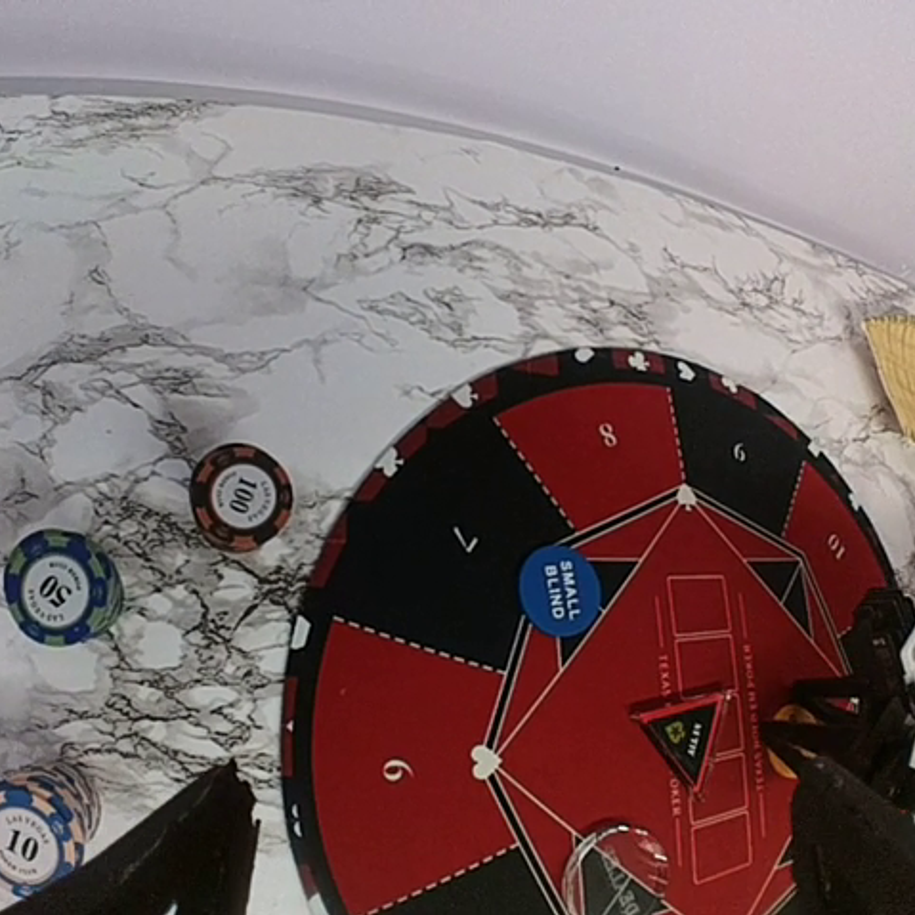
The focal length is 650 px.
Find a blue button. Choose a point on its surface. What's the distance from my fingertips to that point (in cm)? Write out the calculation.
Where the fingertips would meet: pixel (520, 807), depth: about 9.3 cm
Blue button: pixel (560, 583), depth: about 33.4 cm
Forward = object depth - fingertip depth = 33.4 - 9.3 = 24.1 cm
Right of the fingertips: about 2.3 cm
Down from the fingertips: about 0.5 cm
Distance = sqrt(forward^2 + right^2 + down^2) = sqrt(24.1^2 + 2.3^2 + 0.5^2) = 24.2 cm
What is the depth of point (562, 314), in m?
0.406
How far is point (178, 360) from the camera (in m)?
0.290
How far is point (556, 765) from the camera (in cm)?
30.2
